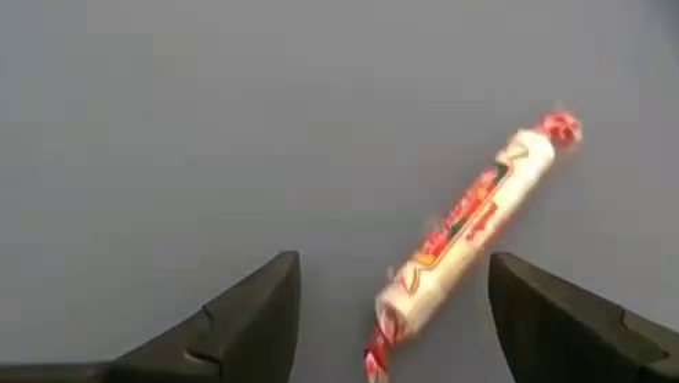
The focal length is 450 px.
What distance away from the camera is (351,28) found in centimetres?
14.1

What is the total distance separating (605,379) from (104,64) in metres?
0.138

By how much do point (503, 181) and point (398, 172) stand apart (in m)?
0.029

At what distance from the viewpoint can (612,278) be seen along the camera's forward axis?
0.125 meters

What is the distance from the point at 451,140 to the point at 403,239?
0.113ft

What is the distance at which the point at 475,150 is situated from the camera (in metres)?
0.133

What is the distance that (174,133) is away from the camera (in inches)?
4.88

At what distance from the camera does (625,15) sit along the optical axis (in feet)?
0.512

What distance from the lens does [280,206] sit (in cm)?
12.1

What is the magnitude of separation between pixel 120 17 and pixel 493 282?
0.127 m

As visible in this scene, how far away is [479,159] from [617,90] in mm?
58

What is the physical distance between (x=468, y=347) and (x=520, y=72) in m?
0.088

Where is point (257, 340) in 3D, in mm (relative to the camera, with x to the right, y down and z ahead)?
(-13, 24, 73)

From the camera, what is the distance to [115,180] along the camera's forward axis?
0.118m

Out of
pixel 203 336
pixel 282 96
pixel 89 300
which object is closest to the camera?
pixel 203 336

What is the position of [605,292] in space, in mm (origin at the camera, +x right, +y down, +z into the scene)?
(75, 29, 123)

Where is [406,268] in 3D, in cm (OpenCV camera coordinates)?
(1.6, 1.9, 10.9)

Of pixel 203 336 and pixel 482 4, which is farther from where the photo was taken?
pixel 482 4

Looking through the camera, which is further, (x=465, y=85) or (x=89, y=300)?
(x=465, y=85)

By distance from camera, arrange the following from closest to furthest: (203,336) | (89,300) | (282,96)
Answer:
(203,336), (89,300), (282,96)

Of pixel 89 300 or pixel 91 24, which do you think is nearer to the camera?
pixel 89 300

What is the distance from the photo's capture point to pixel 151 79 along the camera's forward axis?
128mm

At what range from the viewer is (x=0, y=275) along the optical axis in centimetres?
10.8
